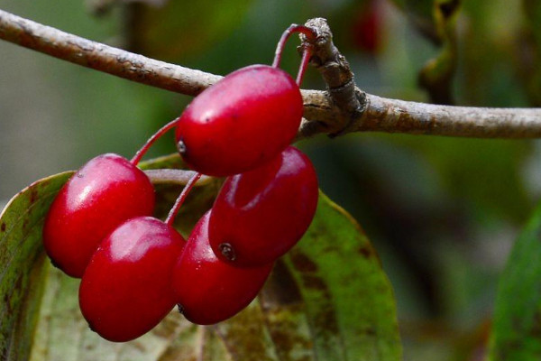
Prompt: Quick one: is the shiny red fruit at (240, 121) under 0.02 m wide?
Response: yep

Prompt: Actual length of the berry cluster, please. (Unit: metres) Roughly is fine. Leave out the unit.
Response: 0.04

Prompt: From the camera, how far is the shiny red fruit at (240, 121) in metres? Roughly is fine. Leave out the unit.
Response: 0.13

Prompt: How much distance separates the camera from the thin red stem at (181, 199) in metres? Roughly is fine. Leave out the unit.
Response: 0.15

